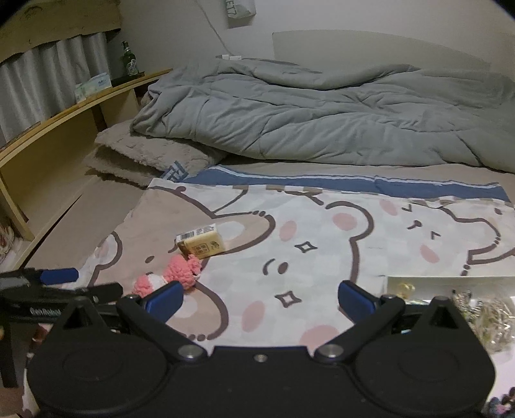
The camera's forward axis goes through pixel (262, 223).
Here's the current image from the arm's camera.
### Relative to the camera, where is the pink crocheted toy? Axes are x forward, y left, z up; units are cm.
(34.8, 12.2, -7.2)

